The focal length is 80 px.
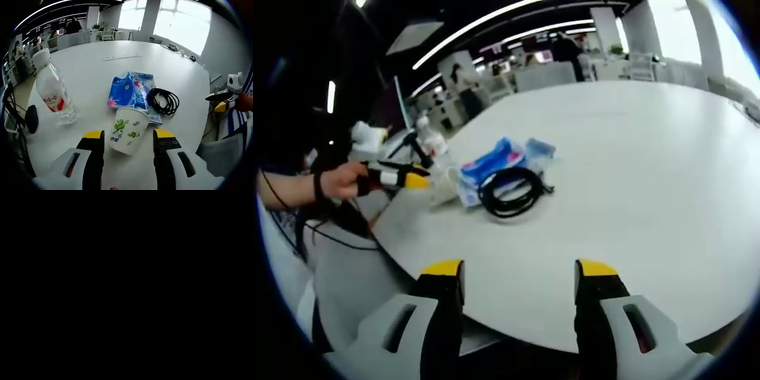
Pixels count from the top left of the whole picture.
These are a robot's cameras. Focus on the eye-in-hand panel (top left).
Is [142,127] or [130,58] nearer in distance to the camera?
[142,127]

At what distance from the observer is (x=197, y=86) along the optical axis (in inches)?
16.26

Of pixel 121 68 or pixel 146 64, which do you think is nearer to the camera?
pixel 121 68

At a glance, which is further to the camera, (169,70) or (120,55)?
(120,55)

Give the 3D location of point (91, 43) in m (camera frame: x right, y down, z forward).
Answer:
(-0.424, -0.579, 0.745)

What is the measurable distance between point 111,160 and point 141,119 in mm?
107

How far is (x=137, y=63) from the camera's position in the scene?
17.51 inches

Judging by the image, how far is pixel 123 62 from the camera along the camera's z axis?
1.425 ft

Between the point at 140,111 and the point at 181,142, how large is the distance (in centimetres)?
16.3

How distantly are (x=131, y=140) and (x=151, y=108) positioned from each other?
12.6 cm

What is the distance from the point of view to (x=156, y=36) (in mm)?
2209

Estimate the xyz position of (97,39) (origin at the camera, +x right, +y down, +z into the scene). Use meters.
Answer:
(-1.233, -2.148, 2.622)

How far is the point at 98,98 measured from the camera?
235 mm

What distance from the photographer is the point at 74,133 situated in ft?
0.488

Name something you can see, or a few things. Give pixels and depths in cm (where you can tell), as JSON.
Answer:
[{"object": "water bottle", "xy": [52, 88]}, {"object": "coiled black cable", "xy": [163, 101]}, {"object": "pale strip", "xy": [123, 57], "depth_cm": 48.1}, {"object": "blue tissue pack", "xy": [132, 91], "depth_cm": 21.9}, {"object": "bench", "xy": [98, 75], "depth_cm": 31.7}]

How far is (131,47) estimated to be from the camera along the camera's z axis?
27.71 inches

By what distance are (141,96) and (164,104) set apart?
87 mm

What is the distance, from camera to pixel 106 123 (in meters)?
0.186
